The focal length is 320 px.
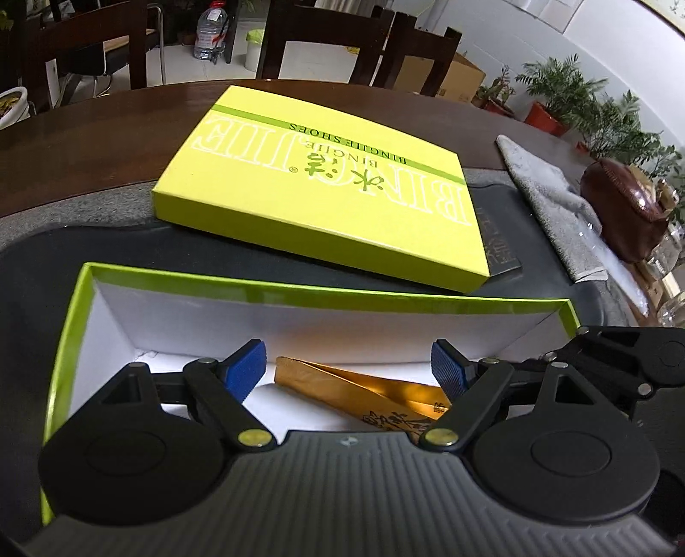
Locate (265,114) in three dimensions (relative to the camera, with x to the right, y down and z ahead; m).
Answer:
(-0.085, -0.159, 0.294)

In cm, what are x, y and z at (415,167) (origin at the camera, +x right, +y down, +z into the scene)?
(7.1, -10.8, 32.3)

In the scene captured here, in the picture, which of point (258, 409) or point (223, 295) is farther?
point (258, 409)

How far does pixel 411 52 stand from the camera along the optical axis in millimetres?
959

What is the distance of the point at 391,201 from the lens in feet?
0.91

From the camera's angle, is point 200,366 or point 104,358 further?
point 104,358

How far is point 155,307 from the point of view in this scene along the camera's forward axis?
132 mm

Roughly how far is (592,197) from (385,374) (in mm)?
567

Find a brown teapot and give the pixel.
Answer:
(629,214)

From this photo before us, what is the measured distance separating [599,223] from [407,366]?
51.5 centimetres

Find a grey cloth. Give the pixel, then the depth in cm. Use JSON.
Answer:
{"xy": [552, 202], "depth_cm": 46.9}

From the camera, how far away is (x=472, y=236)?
0.948ft

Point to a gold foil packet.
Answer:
(377,392)

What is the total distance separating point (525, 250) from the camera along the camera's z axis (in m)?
0.38

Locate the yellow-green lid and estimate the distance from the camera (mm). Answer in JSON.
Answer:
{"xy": [316, 184], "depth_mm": 260}

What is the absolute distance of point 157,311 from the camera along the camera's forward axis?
0.442 feet

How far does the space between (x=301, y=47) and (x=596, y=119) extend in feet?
7.95

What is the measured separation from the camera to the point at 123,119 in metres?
0.28

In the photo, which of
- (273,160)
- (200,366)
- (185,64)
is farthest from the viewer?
(185,64)

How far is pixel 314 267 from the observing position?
256mm

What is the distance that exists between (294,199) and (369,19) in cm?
88.7
